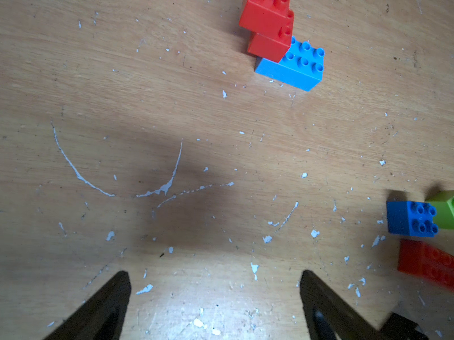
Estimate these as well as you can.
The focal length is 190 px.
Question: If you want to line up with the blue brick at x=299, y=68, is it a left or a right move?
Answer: right

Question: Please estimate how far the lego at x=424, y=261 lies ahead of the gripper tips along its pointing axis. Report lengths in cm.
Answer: 6.5

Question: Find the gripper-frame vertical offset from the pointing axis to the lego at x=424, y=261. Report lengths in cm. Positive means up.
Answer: -6.8

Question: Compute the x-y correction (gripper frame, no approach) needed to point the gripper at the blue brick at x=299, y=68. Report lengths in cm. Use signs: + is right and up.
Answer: [8.6, 8.8]

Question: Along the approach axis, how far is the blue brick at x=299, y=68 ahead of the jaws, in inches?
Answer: 5.6

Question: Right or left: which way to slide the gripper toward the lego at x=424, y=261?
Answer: right

